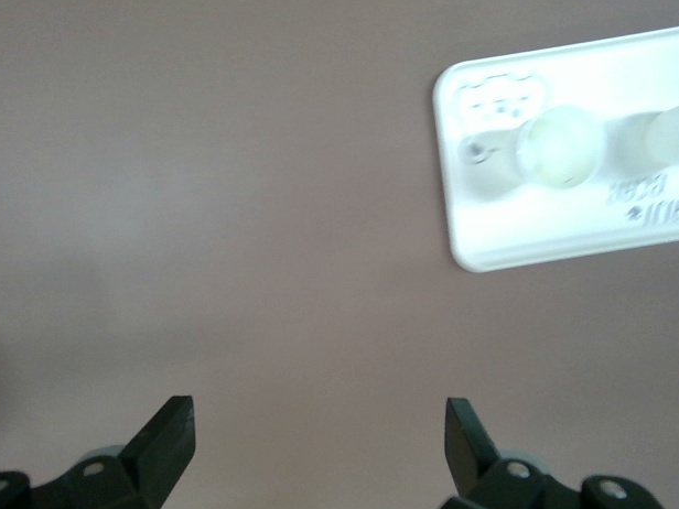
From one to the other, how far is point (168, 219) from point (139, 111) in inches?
4.61

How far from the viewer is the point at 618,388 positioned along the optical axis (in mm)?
500

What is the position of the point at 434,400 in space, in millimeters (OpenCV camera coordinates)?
(113, 173, 502)

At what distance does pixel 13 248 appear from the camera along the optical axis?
0.478 m

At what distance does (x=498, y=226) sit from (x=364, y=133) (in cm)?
17.9

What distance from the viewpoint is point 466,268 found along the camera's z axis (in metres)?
0.477

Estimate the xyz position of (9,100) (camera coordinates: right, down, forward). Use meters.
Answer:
(-0.348, -0.162, 0.455)

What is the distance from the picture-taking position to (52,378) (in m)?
0.500

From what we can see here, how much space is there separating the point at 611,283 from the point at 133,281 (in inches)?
21.41

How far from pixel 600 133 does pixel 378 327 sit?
322 mm

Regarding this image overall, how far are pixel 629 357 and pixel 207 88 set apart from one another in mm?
568

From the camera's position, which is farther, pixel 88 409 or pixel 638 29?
pixel 88 409

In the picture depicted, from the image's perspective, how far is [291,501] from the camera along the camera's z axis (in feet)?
1.713

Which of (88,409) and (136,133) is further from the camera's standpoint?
(88,409)

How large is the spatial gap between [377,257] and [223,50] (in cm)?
27.3

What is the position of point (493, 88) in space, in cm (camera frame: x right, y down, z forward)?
(16.2, -17.5, 44.8)

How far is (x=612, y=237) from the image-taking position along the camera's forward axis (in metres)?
0.472

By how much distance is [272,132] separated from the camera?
45.9 centimetres

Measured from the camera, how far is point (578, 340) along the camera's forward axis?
19.35 inches

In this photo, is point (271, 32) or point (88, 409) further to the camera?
point (88, 409)

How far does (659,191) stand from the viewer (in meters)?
0.466
